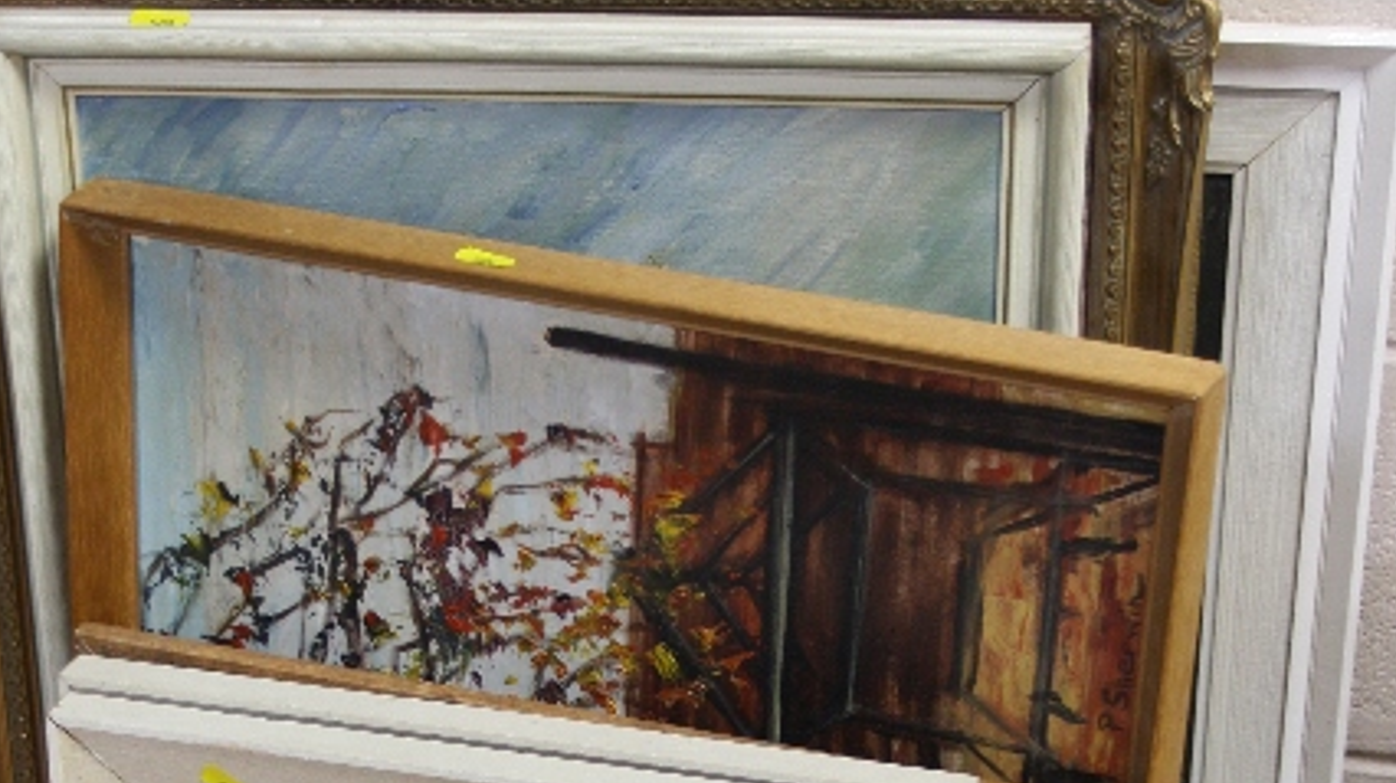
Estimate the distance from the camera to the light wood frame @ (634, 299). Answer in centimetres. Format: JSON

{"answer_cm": 152}

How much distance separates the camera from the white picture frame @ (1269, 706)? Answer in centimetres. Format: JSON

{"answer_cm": 175}

